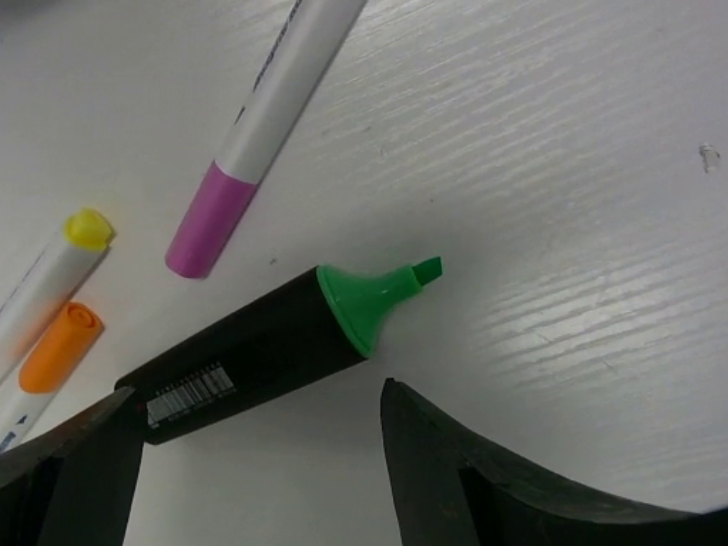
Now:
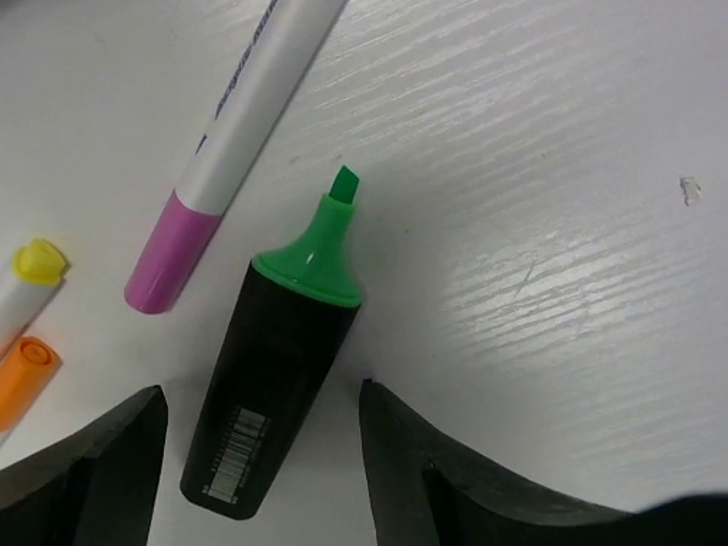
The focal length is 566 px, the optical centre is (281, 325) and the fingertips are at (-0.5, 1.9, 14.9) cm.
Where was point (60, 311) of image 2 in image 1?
[105, 277]
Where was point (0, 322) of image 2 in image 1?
[50, 287]
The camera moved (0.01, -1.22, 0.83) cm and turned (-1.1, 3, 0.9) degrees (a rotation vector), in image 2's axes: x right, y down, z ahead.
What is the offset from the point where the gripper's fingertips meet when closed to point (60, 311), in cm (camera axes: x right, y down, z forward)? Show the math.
In image 1: (105, 277)
Lens distortion: small
Without the rotation = (105, 277) rotated by (1.1, -3, -0.9) degrees = (71, 268)
Parallax in y = 268 - 311 = -43 px
Pixels from centre = 268 - 325 = -57 px
Depth = (focal length * move down - pixels from centre * move ahead) / parallax = (566 * (-1.22) - (-57) * 0.83) / (-43) = (-690.52 - (-47.31)) / (-43) = -643.21 / (-43) = 15.0 cm
Right of the camera = (x - centre x) * depth / focal length = (60 - 281) * 15.0 / 566 = -5.9 cm
Down from the camera = (y - centre y) * depth / focal length = (311 - 325) * 15.0 / 566 = -0.4 cm
From the fingertips = (right, down, depth) - fingertips = (-5.9, -0.4, 15.0) - (-0.5, 1.9, 14.9) = (-5.4, -2.3, 0.1) cm
Between the fingers? no
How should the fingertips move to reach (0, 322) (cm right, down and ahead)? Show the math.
In image 1: (50, 287)
Lens distortion: small
Without the rotation = (50, 287) rotated by (1.1, -3, -0.9) degrees = (14, 279)
Parallax in y = 279 - 322 = -43 px
Pixels from centre = 279 - 325 = -46 px
Depth = (focal length * move down - pixels from centre * move ahead) / parallax = (566 * (-1.22) - (-46) * 0.83) / (-43) = (-690.52 - (-38.18)) / (-43) = -652.34 / (-43) = 15.2 cm
Right of the camera = (x - centre x) * depth / focal length = (0 - 281) * 15.2 / 566 = -7.5 cm
Down from the camera = (y - centre y) * depth / focal length = (322 - 325) * 15.2 / 566 = -0.1 cm
From the fingertips = (right, down, depth) - fingertips = (-7.5, -0.1, 15.2) - (-0.5, 1.9, 14.9) = (-7.0, -2.0, 0.3) cm
Between the fingers? no
